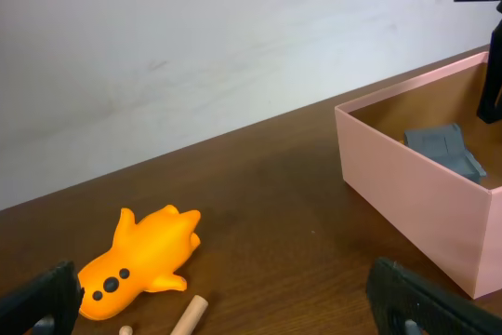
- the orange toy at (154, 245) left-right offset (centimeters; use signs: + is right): -7
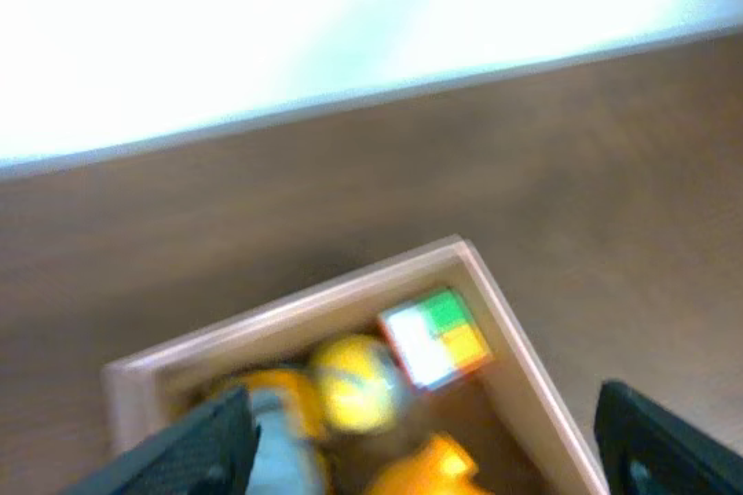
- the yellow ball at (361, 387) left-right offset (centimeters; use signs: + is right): -4
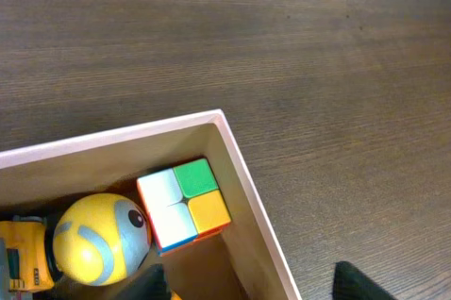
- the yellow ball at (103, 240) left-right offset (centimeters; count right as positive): -9
